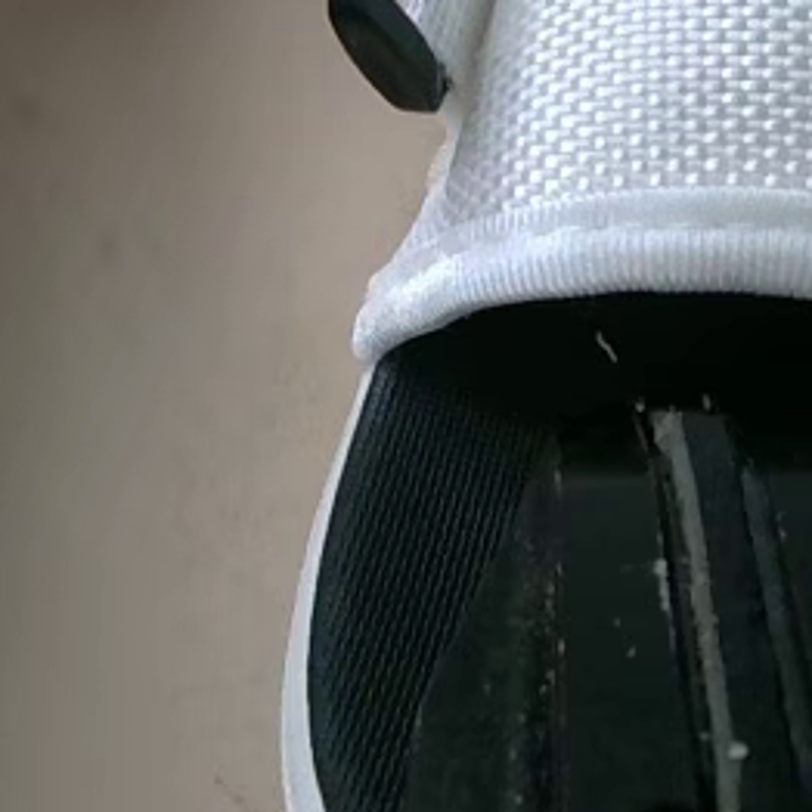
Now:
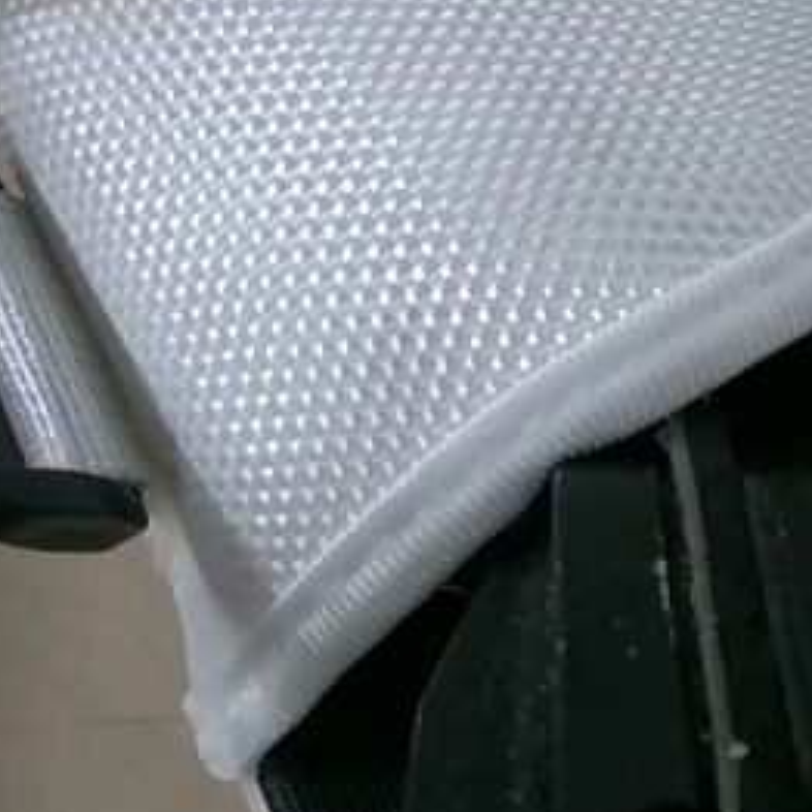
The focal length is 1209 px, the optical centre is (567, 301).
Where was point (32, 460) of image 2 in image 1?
moved
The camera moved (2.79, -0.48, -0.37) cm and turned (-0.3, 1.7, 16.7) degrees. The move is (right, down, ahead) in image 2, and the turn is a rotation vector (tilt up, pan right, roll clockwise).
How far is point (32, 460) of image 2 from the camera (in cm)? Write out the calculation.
In image 1: it moved, so can't triangulate
Depth by eye ~ 7.8 cm
